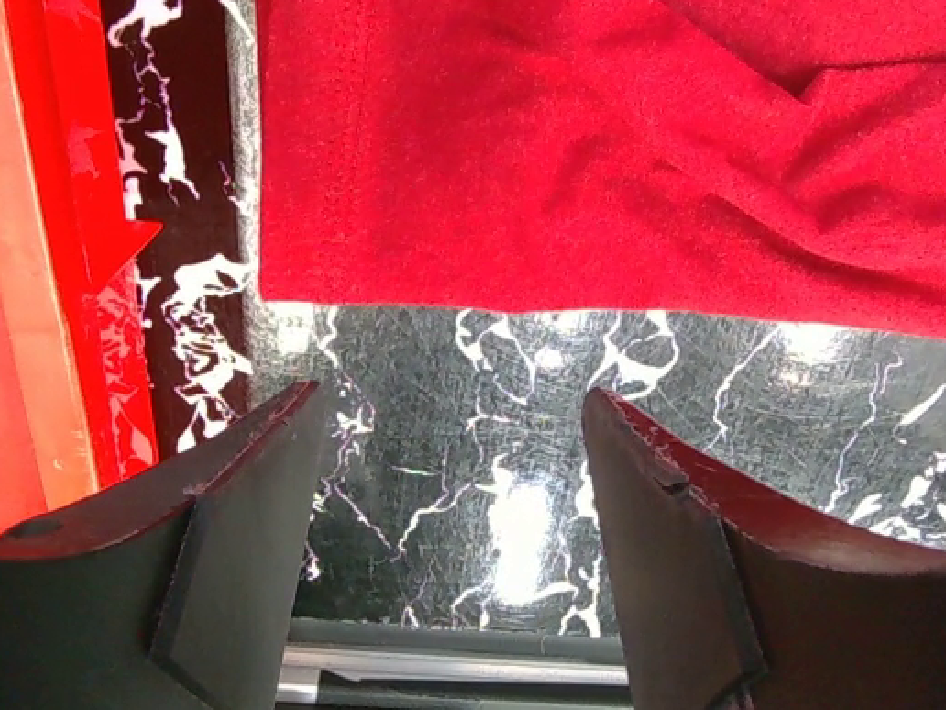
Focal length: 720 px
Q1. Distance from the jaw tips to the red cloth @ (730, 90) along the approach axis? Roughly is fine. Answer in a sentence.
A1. Depth-wise, along the approach, the red cloth lies in front of the fingers by 78 mm.

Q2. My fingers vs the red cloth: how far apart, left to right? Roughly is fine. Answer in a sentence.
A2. The side offset from the fingertips to the red cloth works out to 69 mm right.

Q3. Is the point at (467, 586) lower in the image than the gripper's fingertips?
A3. Yes.

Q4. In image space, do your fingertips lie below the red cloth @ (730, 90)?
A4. Yes.

